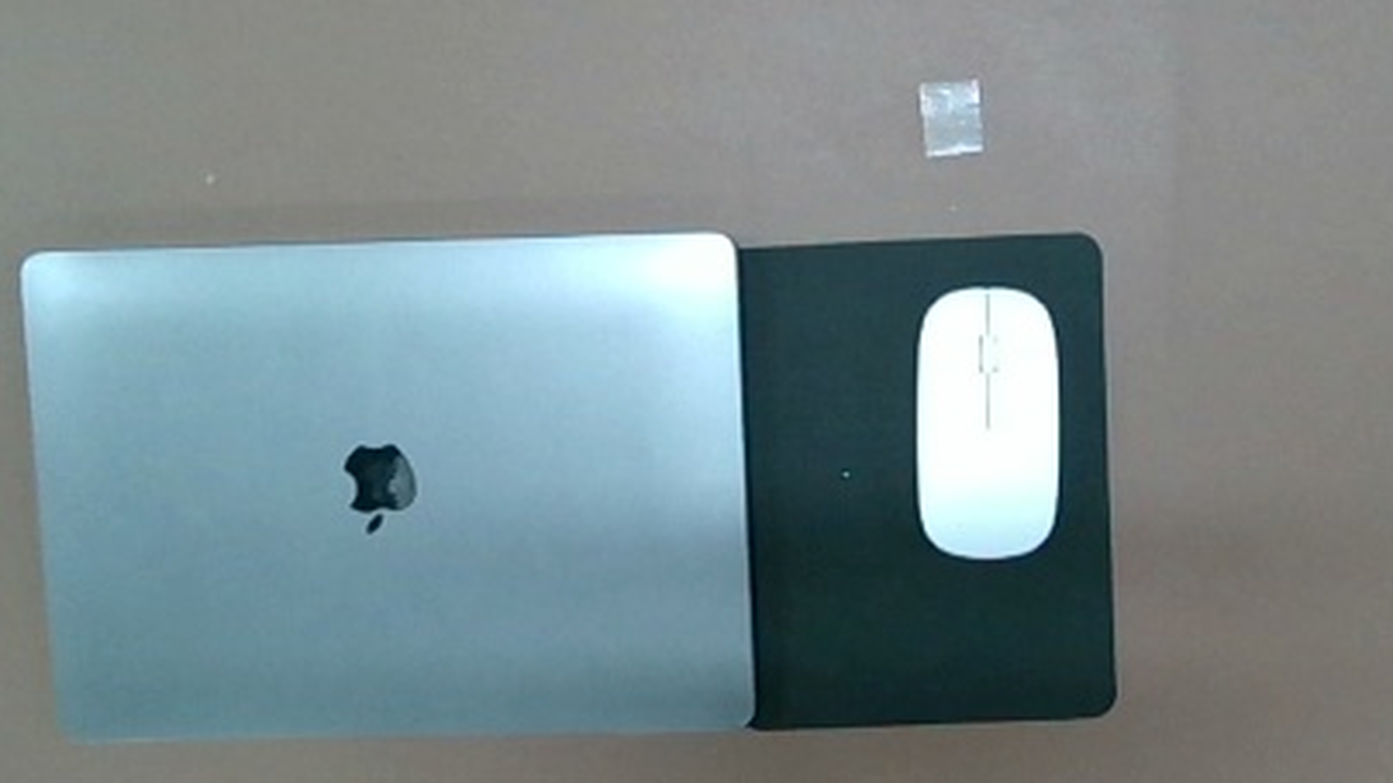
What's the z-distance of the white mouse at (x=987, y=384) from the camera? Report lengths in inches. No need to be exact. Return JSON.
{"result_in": 22}
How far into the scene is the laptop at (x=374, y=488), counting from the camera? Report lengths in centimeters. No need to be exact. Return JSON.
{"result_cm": 56}
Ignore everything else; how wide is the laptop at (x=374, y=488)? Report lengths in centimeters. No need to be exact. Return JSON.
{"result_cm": 21}
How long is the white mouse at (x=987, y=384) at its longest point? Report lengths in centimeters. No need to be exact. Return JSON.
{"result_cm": 11}
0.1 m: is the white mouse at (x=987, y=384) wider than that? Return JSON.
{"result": false}
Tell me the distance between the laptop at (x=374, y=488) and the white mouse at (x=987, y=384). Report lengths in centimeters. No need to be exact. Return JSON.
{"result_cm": 26}
